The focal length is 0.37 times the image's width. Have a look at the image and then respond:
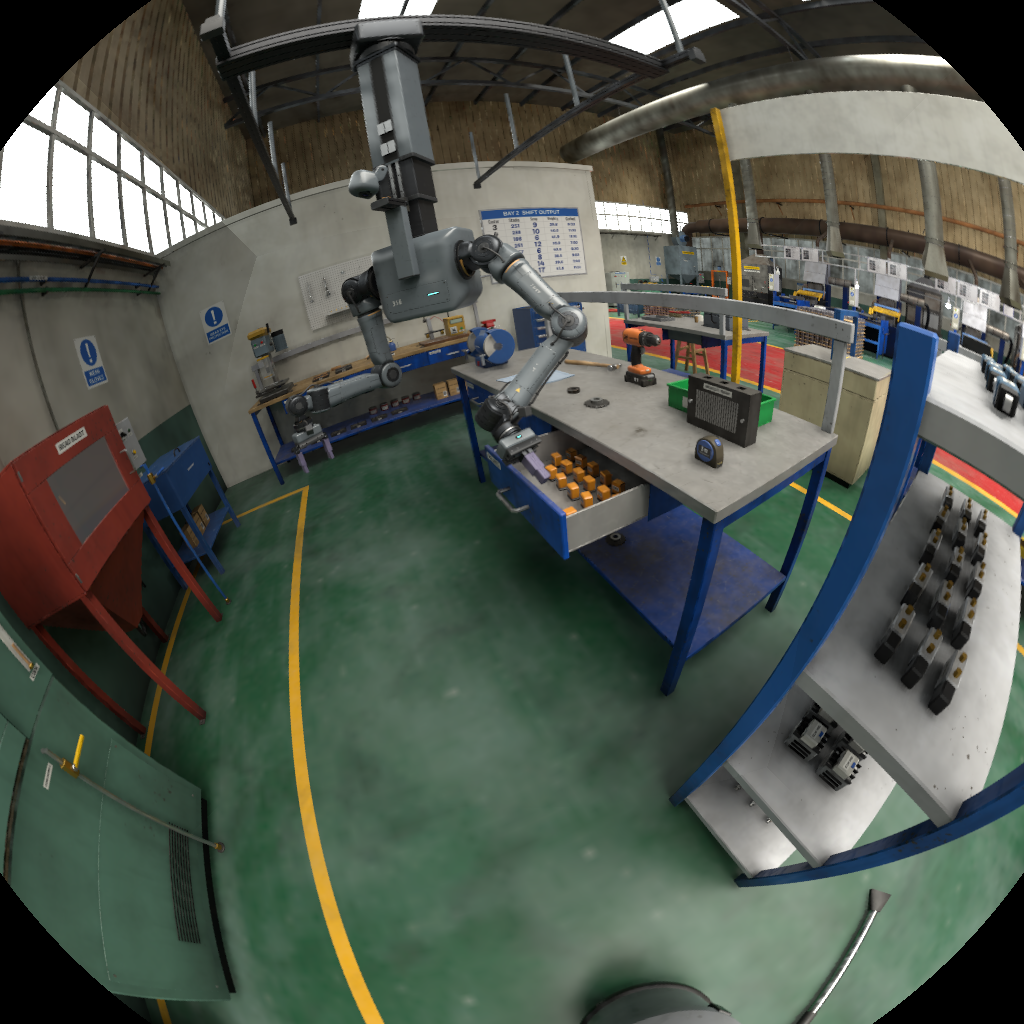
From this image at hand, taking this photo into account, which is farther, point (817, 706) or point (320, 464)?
point (320, 464)

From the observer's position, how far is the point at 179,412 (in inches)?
104.96

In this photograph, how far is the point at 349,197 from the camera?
2.67 metres

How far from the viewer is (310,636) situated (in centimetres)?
161.9

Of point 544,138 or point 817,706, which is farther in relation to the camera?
point 544,138

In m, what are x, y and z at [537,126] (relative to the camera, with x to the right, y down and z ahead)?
(0.895, -13.534, 8.268)

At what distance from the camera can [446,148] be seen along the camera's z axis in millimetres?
7886

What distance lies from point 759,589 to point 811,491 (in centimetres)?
41.4

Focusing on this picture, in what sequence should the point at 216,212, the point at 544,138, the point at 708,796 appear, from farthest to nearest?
1. the point at 544,138
2. the point at 216,212
3. the point at 708,796

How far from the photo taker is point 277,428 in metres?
3.52

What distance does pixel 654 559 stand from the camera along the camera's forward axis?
1.42 meters

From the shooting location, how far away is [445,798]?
3.154ft

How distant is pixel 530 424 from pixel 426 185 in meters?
0.96

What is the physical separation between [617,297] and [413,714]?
199.9 centimetres

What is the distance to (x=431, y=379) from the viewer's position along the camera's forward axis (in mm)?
4080

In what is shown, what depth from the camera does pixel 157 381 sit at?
7.437 feet

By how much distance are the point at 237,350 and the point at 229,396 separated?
0.51m

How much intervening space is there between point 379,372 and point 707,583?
122.6 cm

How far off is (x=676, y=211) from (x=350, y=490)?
1795.5 centimetres

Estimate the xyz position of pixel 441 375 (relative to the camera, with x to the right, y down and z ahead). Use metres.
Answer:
(-0.812, -1.572, 4.106)

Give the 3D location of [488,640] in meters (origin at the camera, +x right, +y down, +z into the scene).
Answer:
(-0.097, 0.533, 1.502)

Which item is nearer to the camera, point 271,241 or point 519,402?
point 519,402

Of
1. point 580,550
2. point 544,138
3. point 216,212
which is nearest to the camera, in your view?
point 580,550
